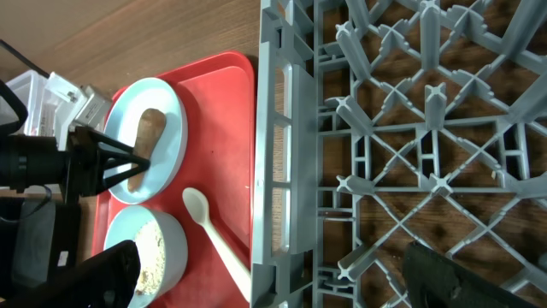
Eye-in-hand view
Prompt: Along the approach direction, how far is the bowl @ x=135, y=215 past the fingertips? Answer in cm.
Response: 21.0cm.

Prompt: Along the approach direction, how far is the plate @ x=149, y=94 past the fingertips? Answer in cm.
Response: 34.5cm.

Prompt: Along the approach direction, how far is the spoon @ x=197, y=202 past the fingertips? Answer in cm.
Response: 20.7cm.

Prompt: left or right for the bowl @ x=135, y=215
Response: Left.

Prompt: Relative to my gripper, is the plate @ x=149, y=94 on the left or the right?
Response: Left.

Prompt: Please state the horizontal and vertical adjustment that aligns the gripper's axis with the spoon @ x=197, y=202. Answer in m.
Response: Left by 0.090m and down by 0.121m.

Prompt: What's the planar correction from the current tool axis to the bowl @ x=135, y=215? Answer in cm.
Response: Left by 17.1cm and down by 14.3cm.

